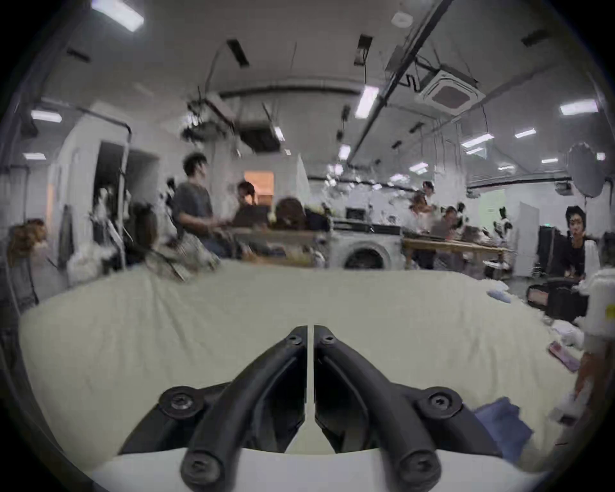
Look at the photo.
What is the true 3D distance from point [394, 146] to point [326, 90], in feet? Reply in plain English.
I'd say 19.2 ft.
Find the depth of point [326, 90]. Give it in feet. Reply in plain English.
It's about 9.5 ft away.
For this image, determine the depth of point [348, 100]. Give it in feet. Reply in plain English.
It's about 15.8 ft away.
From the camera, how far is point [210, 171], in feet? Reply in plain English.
That's 17.1 ft.
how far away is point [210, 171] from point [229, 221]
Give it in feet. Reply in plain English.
My estimate is 16.9 ft.
